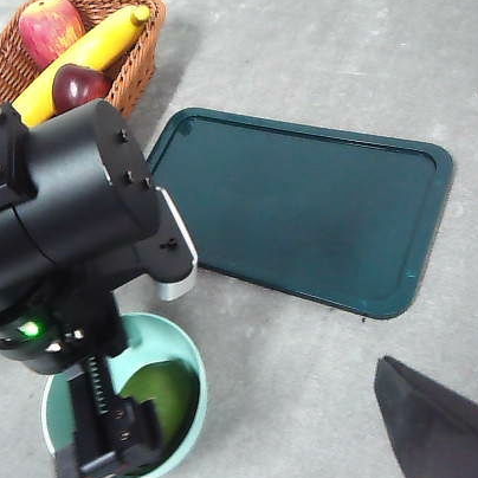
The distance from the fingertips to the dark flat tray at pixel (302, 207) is 36 cm.
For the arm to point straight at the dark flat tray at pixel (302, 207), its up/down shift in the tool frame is 6 cm down.
